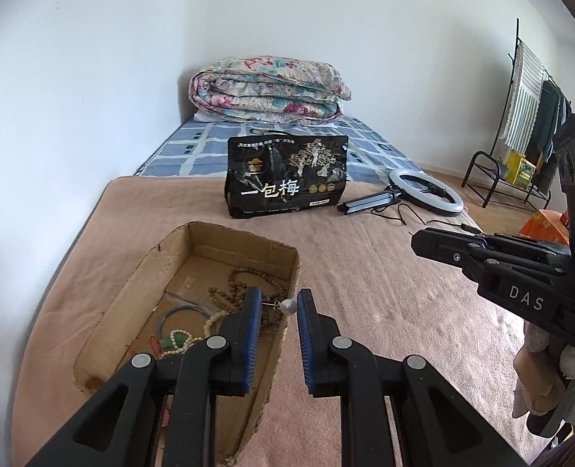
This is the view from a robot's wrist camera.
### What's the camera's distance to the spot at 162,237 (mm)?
I'd say 374 millimetres.

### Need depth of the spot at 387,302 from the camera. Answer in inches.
The spot at 387,302 sits about 13.0 inches away.

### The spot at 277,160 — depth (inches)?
It's roughly 16.4 inches from the lens.

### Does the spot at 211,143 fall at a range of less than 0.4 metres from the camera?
No

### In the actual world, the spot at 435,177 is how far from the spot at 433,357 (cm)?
190.8 centimetres

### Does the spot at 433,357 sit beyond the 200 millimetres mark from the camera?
Yes

